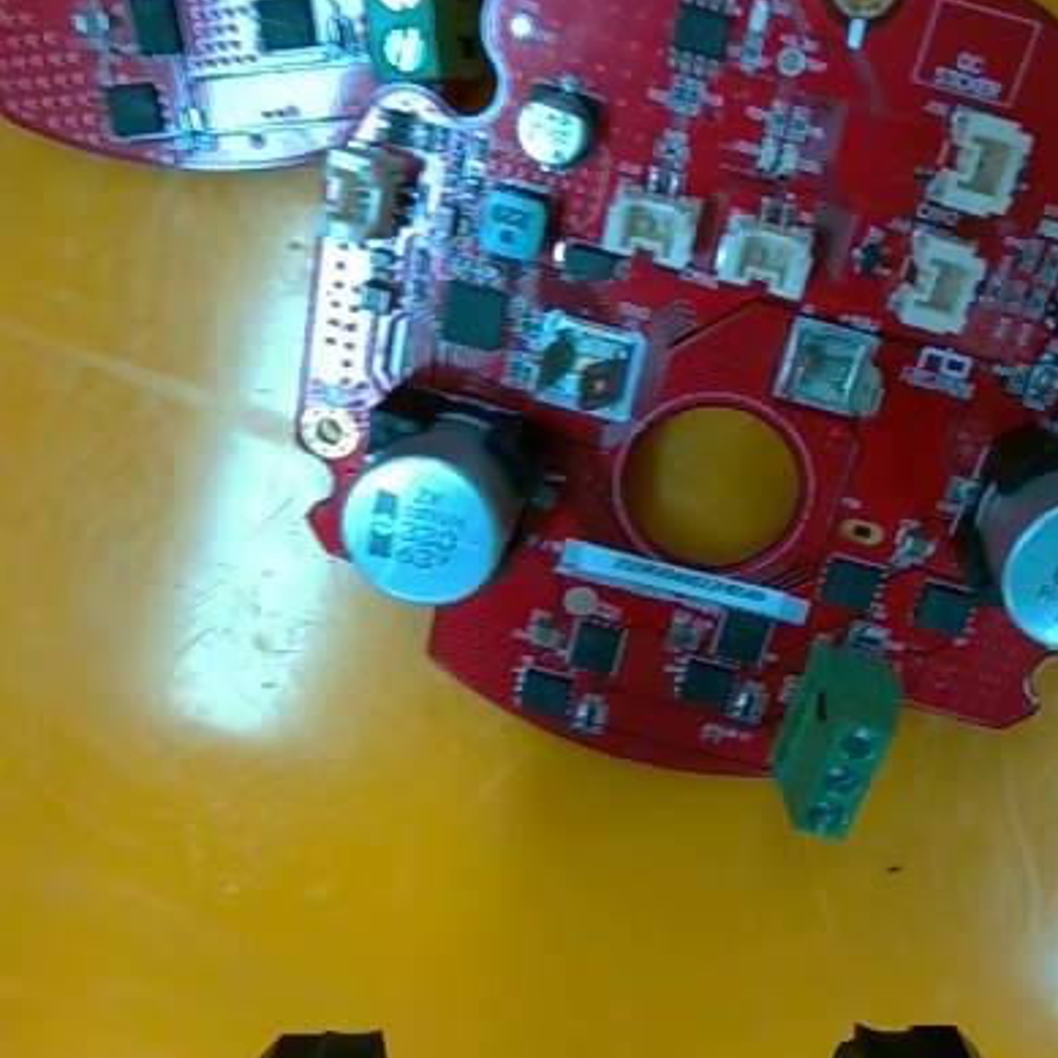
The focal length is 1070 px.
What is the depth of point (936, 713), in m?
0.13
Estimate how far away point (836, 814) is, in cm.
11.6
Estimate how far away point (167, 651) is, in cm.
13.2
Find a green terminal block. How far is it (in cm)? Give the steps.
Position in the image: (841, 722)
Endpoints: (799, 826), (866, 659)
Span in pixels = sqrt((866 - 799)^2 + (826 - 659)^2) = 180 px
Physical span: about 2.0 cm
Depth = focal length * physical span / span in pixels = 1070 * 2.0 / 180 = 11.9 cm
